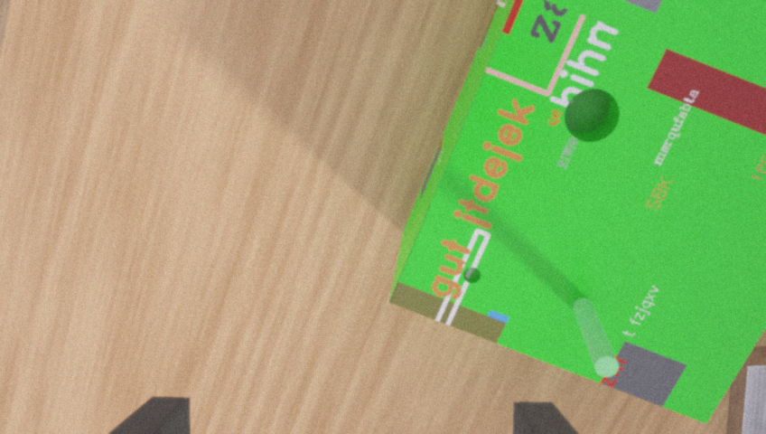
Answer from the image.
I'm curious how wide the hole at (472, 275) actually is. 0.6cm
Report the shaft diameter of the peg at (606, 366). 0.6cm
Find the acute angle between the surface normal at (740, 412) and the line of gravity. 88°
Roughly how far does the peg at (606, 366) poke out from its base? 3.9cm
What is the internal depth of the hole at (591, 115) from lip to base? 1.5cm
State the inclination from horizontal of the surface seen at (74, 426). 0°
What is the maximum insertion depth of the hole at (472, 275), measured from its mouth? 0.3cm
